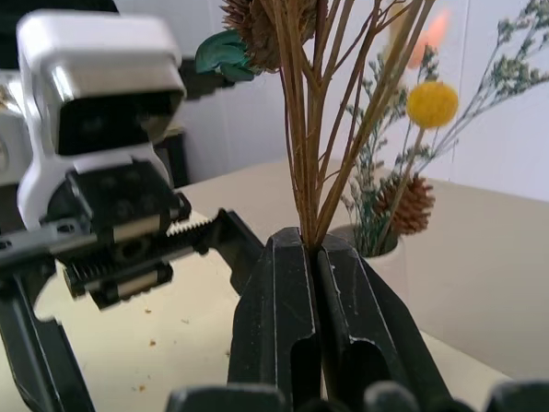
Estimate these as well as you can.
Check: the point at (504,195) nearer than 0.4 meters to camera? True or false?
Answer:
False.
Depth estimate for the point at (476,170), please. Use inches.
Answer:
25
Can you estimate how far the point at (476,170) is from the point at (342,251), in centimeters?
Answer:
65
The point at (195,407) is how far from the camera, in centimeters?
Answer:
4
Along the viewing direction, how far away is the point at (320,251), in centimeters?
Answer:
8
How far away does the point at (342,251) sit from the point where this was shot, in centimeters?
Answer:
8
